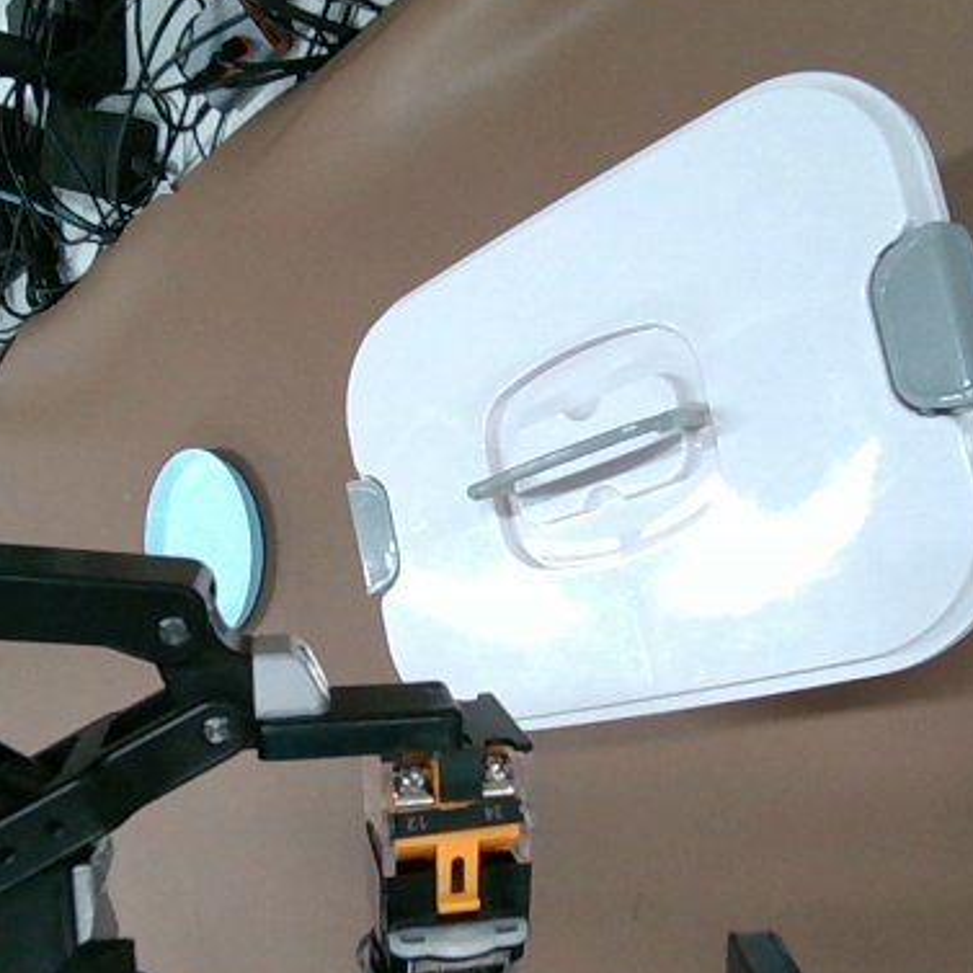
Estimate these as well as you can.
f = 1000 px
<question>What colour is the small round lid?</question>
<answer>The small round lid is light blue.</answer>
<question>Tell me how to nudge the arm so it's aiming right at the spot @ [450, 868]. Measure in centimeters. Leave out the unit. Count left and up as positive.</question>
<answer>[-0.2, +0.4]</answer>
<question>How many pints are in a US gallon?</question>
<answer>There are 8 US pints in a US gallon.</answer>
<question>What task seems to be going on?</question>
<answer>The gripper seems to be holding a small electrical part with metal screws, perhaps to move or place it.</answer>
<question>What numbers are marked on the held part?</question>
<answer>12 and 24</answer>
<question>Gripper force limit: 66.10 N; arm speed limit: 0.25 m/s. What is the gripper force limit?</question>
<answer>The gripper force limit is 66.10 N.</answer>
<question>If we only count the gripper's forward direction, how far is the spot @ [450, 868] from the fingertips in centimeters? Leave out the unit.</question>
<answer>2.6</answer>
